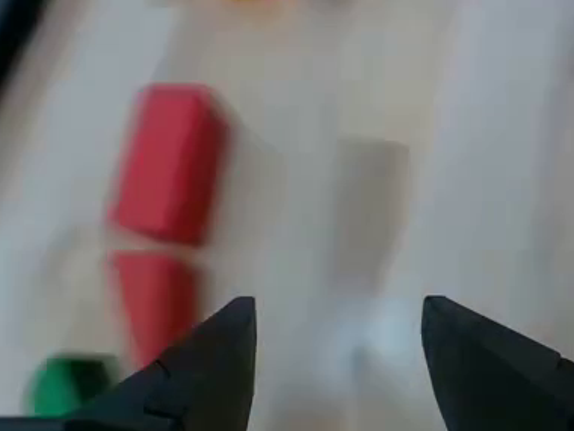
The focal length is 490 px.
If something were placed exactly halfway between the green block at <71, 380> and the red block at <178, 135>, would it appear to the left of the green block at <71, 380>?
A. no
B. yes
A
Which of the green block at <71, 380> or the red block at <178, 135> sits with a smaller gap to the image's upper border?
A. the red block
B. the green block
A
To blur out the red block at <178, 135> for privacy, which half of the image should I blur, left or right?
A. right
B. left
B
